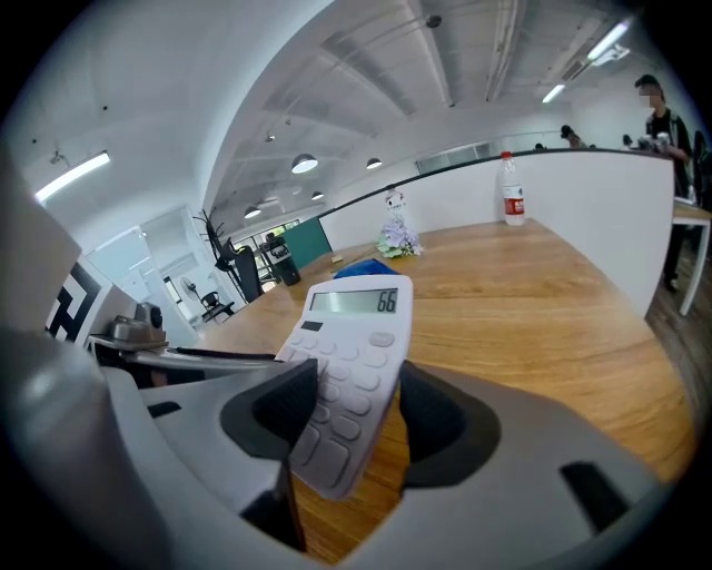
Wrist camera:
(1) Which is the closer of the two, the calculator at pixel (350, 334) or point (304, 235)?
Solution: calculator at pixel (350, 334)
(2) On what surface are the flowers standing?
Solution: A wood-grain tabletop
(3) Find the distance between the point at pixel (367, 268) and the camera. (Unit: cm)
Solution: 39
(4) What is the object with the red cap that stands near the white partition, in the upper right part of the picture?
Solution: A clear plastic bottle
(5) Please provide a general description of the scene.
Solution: A gripper with black-padded jaws holds a light-coloured item with a display and rounded buttons in an indoor workspace. Several other items stand farther back, including a bunch of pale purple and green artificial-looking flowers and a dark bottle. In the background there are white walls, ceiling lights and a standing person at the right.
